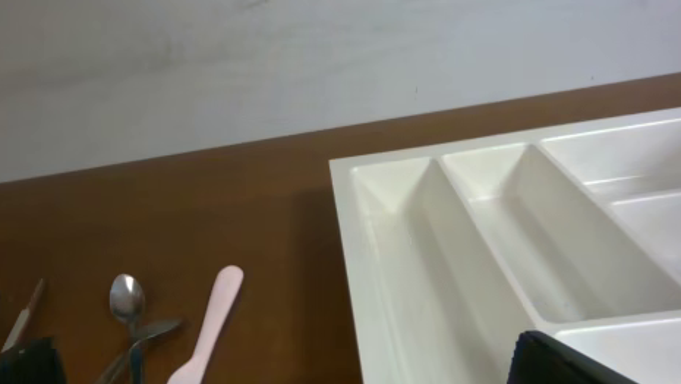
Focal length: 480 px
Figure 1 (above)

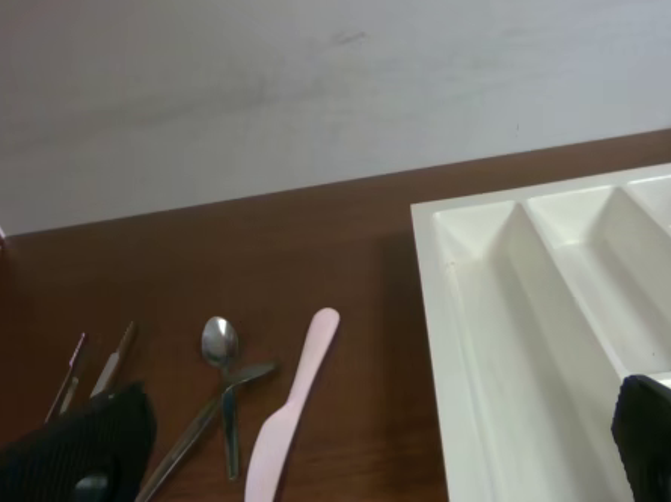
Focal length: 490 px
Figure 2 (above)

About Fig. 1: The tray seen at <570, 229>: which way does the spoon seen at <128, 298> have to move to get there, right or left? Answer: right
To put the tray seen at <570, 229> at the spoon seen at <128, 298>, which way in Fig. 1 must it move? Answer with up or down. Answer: down
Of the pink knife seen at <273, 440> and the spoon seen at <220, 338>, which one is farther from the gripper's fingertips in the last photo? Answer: spoon
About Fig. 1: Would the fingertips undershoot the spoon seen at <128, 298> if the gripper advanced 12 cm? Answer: Yes.
